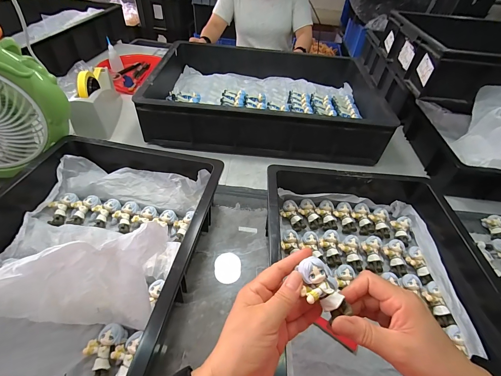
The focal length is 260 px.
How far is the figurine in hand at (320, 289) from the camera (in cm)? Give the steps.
Edges: (303, 259), (335, 318)
Physical size ≈ 6.5 cm
Size in pixels = √((335 - 303)² + (318 - 259)²) = 67 px
Depth = focal length · physical size / size in pixels = 260 · 6.5 / 67 = 25.2 cm
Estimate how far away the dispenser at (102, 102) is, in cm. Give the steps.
Edges: (95, 67), (95, 139)
Physical size ≈ 18.3 cm
Size in pixels = 139 - 67 = 72 px
Depth = focal length · physical size / size in pixels = 260 · 18.3 / 72 = 66.1 cm
